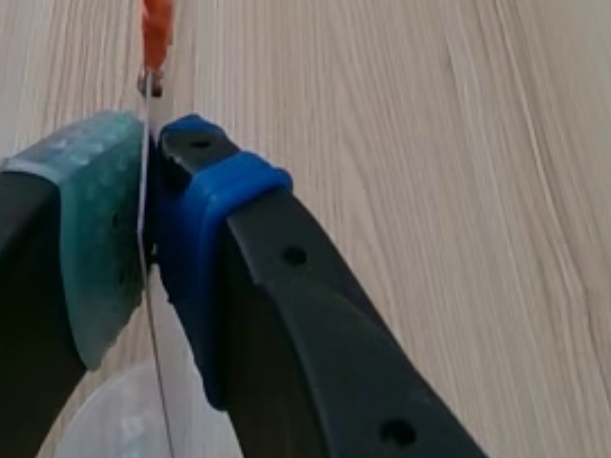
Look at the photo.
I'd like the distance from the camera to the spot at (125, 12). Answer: 49.6 centimeters
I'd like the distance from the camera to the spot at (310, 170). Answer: 45.0 centimeters
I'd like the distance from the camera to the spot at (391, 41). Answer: 49.7 centimeters
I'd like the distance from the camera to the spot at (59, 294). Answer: 10.2 centimeters
